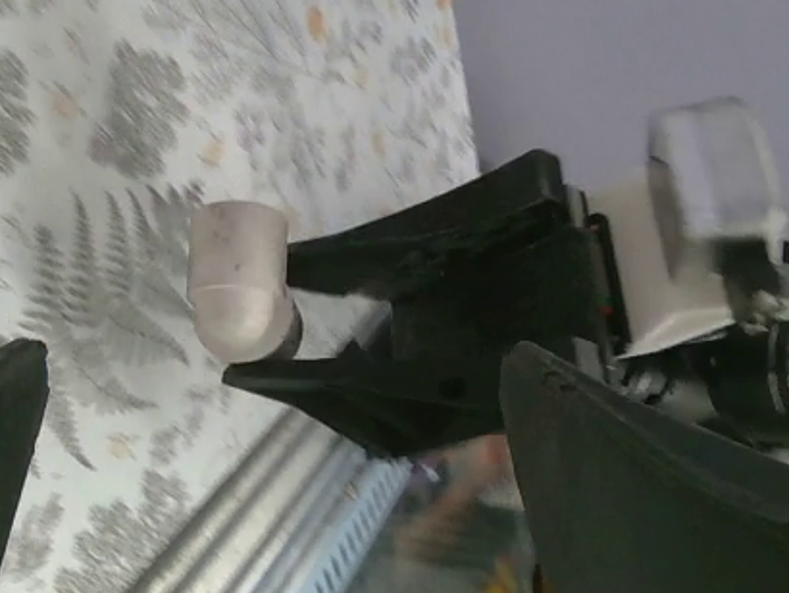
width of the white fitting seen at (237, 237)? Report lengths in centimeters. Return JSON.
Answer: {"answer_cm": 3.3}
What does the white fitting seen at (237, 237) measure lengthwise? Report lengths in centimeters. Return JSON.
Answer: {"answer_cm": 5.3}
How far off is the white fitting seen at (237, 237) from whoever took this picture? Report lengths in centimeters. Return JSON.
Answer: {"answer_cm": 24.8}
